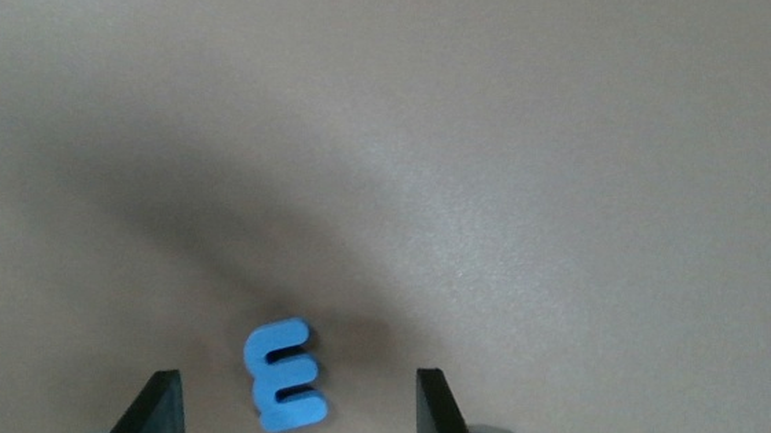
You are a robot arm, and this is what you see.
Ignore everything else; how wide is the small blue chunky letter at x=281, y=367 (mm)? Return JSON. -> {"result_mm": 22}
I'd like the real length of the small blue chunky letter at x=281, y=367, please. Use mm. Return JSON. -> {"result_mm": 36}
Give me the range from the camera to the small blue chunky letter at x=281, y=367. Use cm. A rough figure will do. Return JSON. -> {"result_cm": 18}
